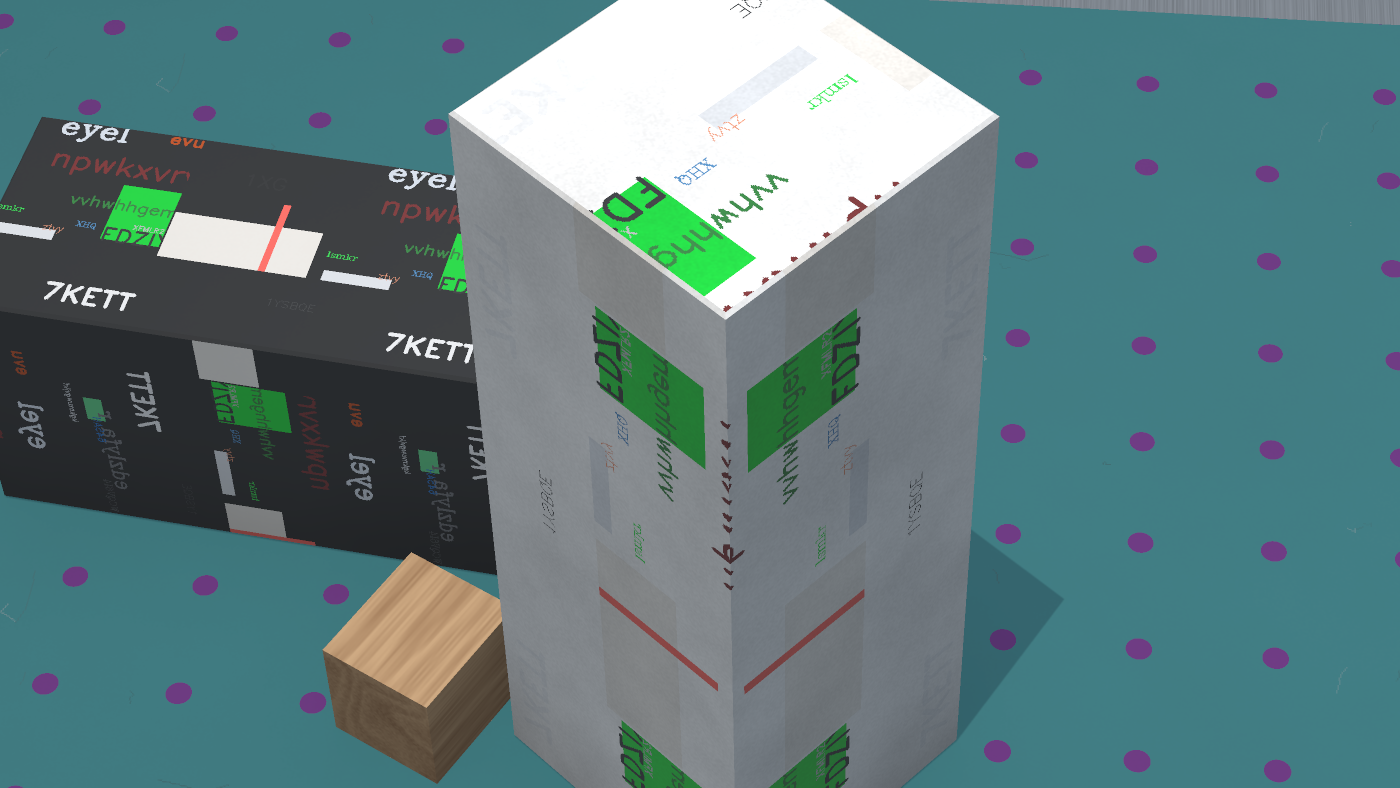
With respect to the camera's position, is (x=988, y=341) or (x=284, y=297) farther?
(x=988, y=341)

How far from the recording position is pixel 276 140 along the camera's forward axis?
0.926 metres

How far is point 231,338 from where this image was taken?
77.9cm

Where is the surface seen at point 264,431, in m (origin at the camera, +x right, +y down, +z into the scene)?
(-0.105, 0.009, 0.800)

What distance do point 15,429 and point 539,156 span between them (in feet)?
0.804

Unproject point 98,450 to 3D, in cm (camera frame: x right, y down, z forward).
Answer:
(-14.9, 1.4, 82.0)

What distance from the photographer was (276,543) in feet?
2.732

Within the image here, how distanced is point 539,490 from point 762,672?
61 mm

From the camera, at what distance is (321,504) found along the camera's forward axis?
817 mm

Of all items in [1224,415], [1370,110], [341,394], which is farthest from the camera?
[1370,110]

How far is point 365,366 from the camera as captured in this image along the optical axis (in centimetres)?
77.3

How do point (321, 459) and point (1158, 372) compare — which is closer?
point (321, 459)

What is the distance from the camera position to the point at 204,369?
78.7 cm

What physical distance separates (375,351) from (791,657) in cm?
13.9

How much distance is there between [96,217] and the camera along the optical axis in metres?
0.805

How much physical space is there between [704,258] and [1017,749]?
0.730ft

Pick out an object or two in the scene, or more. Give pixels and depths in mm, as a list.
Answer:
- block [420,668]: 768 mm

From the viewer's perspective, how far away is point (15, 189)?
81.2 centimetres
